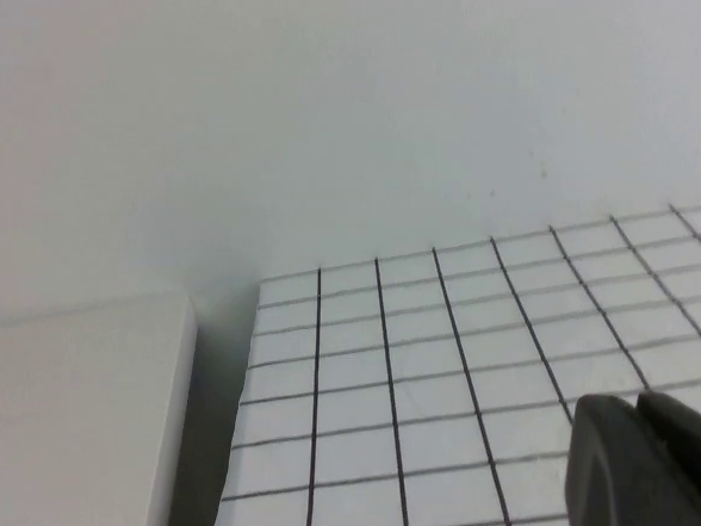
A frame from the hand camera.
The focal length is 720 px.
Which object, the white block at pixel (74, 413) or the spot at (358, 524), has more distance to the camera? The white block at pixel (74, 413), I'd say.
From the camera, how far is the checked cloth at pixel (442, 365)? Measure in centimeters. Close to 47 cm.
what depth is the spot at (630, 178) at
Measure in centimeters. The spot at (630, 178) sits about 59 cm away.
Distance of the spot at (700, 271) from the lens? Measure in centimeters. Close to 51 cm.
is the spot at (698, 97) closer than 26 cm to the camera No
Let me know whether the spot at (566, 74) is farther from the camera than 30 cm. Yes
